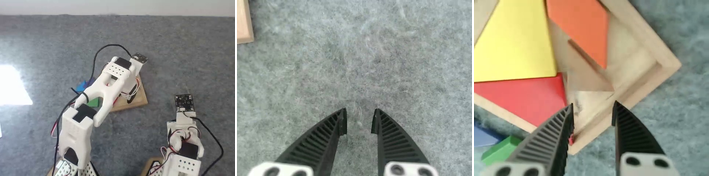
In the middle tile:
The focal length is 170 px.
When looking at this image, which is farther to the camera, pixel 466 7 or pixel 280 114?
pixel 466 7

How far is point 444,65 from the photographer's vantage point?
0.529ft

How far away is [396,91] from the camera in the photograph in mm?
151

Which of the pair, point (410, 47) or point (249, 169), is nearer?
point (249, 169)

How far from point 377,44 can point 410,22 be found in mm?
40

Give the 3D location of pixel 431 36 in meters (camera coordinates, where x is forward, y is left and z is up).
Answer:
(0.163, -0.076, 0.048)

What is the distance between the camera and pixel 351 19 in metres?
0.152

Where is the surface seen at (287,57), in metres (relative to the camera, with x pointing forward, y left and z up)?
(0.139, 0.054, 0.023)

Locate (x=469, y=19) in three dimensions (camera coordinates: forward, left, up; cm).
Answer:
(17.0, -12.0, 6.8)

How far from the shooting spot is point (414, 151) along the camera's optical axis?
90 millimetres

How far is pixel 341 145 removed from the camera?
137mm

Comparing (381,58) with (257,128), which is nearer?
(257,128)

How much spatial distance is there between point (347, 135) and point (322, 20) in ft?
0.337

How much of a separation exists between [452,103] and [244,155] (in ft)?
0.600

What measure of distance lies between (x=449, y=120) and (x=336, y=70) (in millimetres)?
114

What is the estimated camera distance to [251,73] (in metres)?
0.133

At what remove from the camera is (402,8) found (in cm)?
16.1

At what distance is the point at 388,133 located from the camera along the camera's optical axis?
0.106 meters

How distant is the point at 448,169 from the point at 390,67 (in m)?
0.106

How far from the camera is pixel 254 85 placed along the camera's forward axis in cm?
13.3

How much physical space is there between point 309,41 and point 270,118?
70 millimetres
